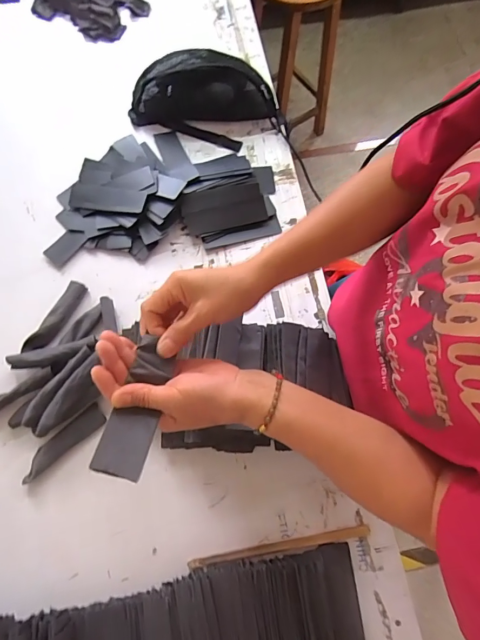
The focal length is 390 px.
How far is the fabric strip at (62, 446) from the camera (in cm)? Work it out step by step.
Opposite edges: (21, 481), (105, 416)
Real size ≈ 16.6 cm
Size in the image = √((105 - 21)² + (481 - 416)²) = 106 px
Depth = focal length × real size / size in the image = 390 × 16.6 / 106 = 61.1 cm
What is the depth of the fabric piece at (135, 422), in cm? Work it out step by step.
Opposite edges: (156, 337), (102, 474)
Real size ≈ 13.9 cm
Size in the image = √((156 - 102)² + (474 - 337)²) = 147 px
Depth = focal length × real size / size in the image = 390 × 13.9 / 147 = 36.9 cm
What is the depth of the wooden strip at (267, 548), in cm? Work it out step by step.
Opposite edges: (188, 567), (369, 530)
Real size ≈ 27.2 cm
Size in the image = √((369 - 188)² + (567 - 530)²) = 185 px
Depth = focal length × real size / size in the image = 390 × 27.2 / 185 = 57.3 cm
